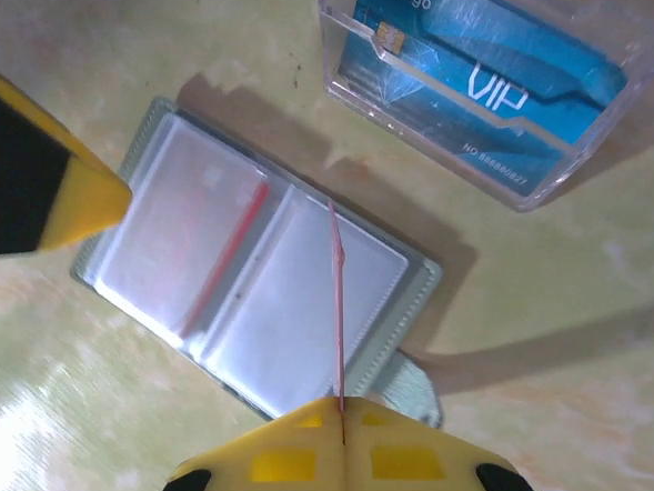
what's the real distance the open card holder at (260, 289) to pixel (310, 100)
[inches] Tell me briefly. Around 3.5 inches, point to point.
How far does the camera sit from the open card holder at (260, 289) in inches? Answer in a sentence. It's about 7.8 inches away.
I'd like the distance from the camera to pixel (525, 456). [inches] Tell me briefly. About 7.0 inches.
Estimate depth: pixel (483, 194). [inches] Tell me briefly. Roughly 7.1 inches.
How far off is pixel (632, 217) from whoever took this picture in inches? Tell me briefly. Estimated at 6.5 inches.
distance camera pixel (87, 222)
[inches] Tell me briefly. 6.2 inches, roughly.
